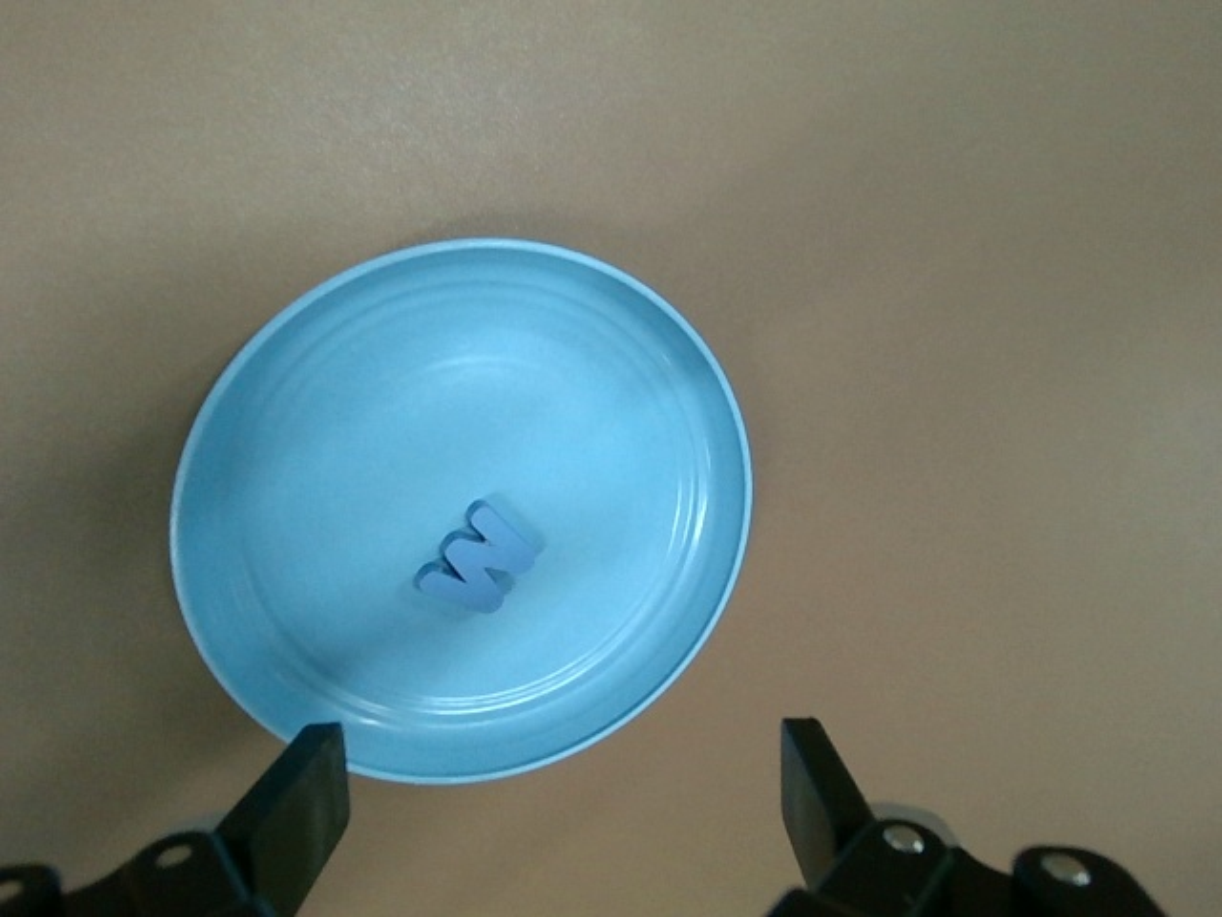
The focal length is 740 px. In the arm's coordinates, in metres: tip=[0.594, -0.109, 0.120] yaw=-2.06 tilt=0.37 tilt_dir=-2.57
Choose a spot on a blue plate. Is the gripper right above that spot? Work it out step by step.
Blue plate: pixel (461, 520)
Where the gripper would land: (481, 542)
Error right in the picture ~ -0.006 m
Error up in the picture ~ 0.007 m
Picture right, in the arm's axes = (cos(yaw), sin(yaw)) = (cos(-2.06), sin(-2.06)) = (-0.470, -0.883)
Picture up, in the arm's axes = (-sin(yaw), cos(yaw)) = (0.883, -0.470)
Move = error right * picture right + error up * picture up = -0.006 * (-0.470, -0.883) + 0.007 * (0.883, -0.470) = (0.009, 0.002) m
Target = tip + move = (0.594, -0.109) + (0.009, 0.002) = (0.603, -0.107) m
Length of the move = sqrt(0.009**2 + 0.002**2) = 0.009 m
Lined up (within 0.02 m)? 0.009 < 0.02, so yes
